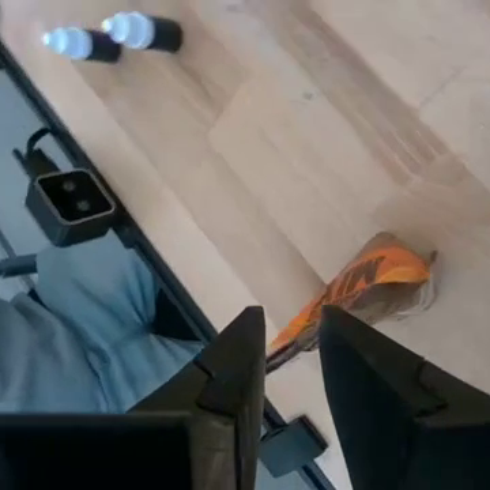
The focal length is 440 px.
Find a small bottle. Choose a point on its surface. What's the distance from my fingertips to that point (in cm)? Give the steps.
Where the fingertips would meet: at (289, 322), depth ~ 10.9 cm
Small bottle: at (76, 42), depth ~ 26.0 cm
Ahead = object depth - fingertip depth = 26.0 - 10.9 = 15.1 cm
Right of the fingertips ~ -11.2 cm
Down from the fingertips ~ -14.0 cm
Distance = sqrt(ahead**2 + right**2 + down**2) = sqrt(15.1**2 + (-11.2)**2 + (-14.0)**2) = 23.4 cm
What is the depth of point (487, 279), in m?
0.197
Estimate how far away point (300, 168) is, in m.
0.235
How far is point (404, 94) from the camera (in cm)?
19.6
